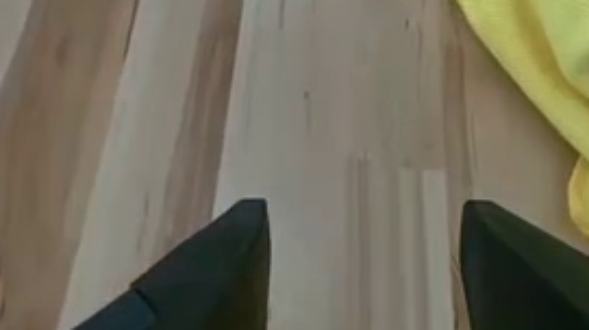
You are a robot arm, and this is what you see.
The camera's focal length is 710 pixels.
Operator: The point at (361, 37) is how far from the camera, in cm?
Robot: Approximately 30.6 cm.
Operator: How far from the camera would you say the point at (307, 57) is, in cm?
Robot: Approximately 29.8 cm.
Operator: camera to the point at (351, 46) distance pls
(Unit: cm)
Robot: Approximately 30.4 cm.
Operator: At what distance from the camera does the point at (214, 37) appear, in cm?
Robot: Approximately 29.7 cm.
